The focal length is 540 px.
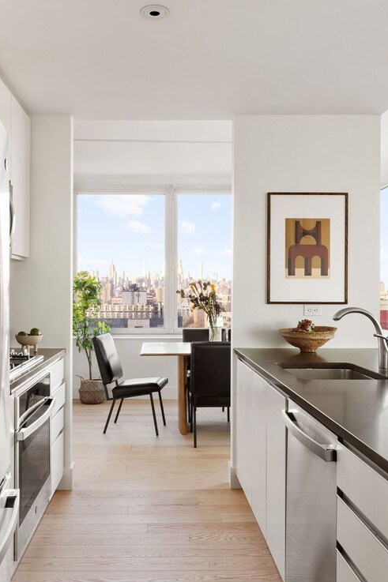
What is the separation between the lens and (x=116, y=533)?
285cm

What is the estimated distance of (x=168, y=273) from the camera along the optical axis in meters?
6.65

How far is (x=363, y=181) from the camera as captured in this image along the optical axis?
364 centimetres

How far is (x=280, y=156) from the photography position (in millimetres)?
3609

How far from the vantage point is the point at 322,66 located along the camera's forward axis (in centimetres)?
285

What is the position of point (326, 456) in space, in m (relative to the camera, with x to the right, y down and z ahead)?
(0.38, 0.47, 1.56)

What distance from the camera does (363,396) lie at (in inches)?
74.0

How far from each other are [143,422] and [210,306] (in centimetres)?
131

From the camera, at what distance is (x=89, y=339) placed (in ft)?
20.0

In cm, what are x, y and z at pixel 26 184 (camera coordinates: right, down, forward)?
(-108, -68, 347)

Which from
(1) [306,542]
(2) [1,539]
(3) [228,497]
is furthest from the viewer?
(3) [228,497]

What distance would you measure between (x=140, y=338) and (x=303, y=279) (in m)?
3.24

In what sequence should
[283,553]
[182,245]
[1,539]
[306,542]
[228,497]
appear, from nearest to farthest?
[1,539] → [306,542] → [283,553] → [228,497] → [182,245]

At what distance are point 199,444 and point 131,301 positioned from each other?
8.43 ft

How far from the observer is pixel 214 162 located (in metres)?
5.85

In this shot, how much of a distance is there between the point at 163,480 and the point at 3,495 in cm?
236

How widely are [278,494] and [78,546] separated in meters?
1.10

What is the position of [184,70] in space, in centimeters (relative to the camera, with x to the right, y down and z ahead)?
(-5, -117, 289)

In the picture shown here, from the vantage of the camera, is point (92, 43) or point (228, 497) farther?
point (228, 497)

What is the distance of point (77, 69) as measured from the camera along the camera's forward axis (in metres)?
2.86

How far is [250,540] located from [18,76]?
2731 millimetres

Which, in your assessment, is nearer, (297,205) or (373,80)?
(373,80)

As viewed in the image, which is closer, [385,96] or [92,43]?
[92,43]
